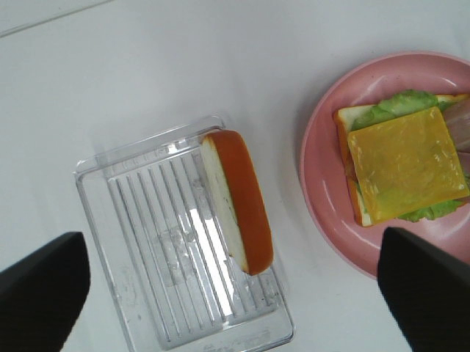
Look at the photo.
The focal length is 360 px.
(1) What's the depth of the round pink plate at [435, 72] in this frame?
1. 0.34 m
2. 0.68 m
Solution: 1
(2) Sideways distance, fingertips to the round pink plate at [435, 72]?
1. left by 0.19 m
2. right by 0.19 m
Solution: 2
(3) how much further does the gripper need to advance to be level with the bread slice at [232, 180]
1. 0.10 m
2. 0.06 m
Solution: 1
